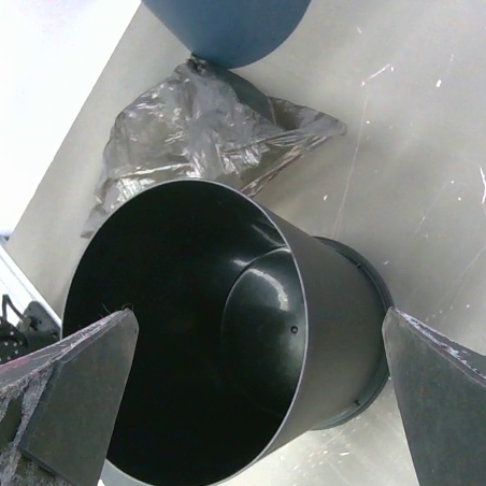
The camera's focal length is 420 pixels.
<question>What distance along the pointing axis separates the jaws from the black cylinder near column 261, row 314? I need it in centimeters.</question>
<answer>20.6 cm</answer>
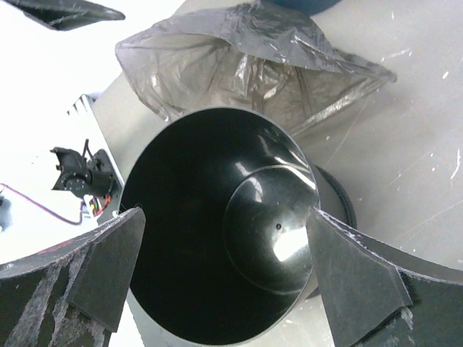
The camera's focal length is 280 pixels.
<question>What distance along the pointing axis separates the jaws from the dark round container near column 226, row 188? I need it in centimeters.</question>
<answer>21.6 cm</answer>
